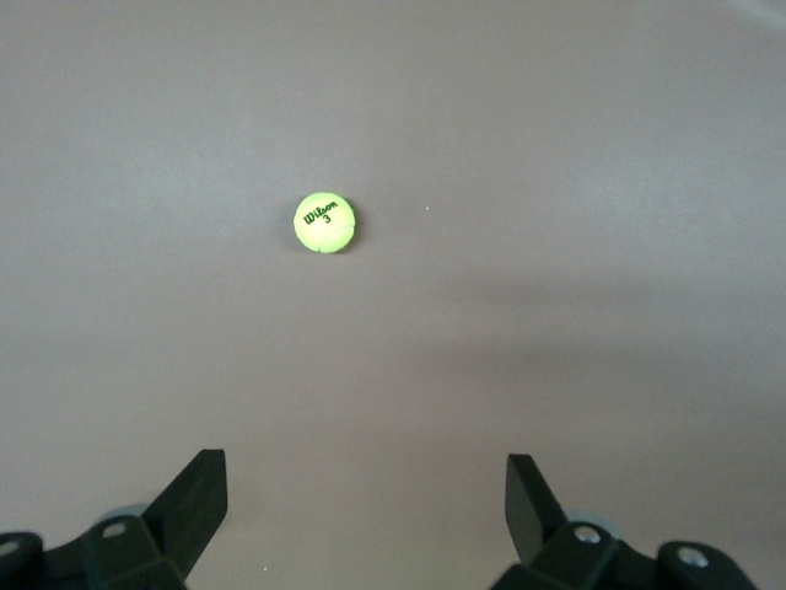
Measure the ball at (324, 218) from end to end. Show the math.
Physical size ≈ 6.7 cm
Edge pixels: (324, 192), (324, 252)
Apparent size = 252 − 192 = 60 px
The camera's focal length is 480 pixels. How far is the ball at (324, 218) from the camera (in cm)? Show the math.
Distance from the camera = focal length × physical size ÷ apparent size = 480 × 6.7 ÷ 60 = 53.6 cm
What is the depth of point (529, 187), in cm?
58.3
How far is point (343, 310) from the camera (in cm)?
60.0
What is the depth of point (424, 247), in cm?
59.1
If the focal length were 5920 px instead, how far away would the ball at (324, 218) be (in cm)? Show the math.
Distance from the camera = focal length × physical size ÷ apparent size = 5920 × 6.7 ÷ 60 = 661.1 cm
